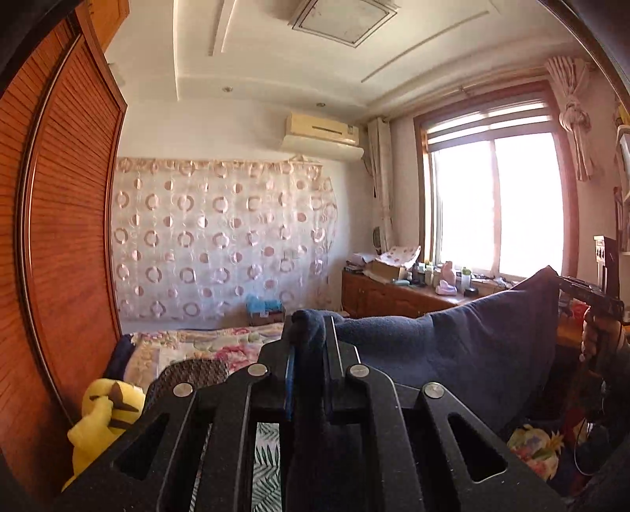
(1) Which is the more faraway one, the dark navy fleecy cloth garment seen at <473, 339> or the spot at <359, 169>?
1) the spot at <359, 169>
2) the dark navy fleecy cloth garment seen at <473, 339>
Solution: 1
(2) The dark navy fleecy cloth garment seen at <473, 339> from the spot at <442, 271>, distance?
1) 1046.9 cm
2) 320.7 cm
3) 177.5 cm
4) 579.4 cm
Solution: 3
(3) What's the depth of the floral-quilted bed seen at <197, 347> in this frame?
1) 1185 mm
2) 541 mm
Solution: 1
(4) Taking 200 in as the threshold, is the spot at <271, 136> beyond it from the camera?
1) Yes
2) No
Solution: 2
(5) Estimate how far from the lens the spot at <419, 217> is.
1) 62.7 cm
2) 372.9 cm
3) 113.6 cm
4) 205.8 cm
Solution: 4
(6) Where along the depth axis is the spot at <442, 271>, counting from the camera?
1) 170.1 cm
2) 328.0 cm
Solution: 1
